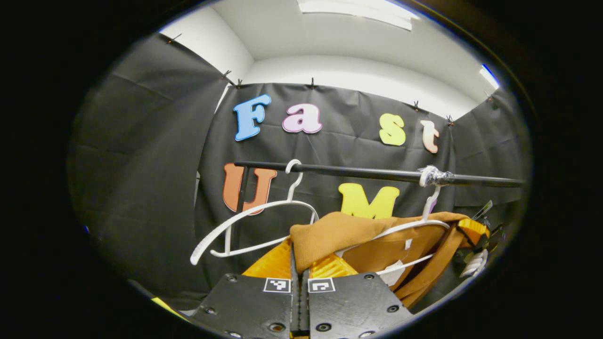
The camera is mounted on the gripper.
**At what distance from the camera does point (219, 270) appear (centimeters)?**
67.0 cm

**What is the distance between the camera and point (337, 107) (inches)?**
30.8 in

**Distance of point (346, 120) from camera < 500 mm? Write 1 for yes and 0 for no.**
0

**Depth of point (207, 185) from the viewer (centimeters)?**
73.2 cm

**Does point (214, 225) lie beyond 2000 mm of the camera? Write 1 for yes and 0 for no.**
0

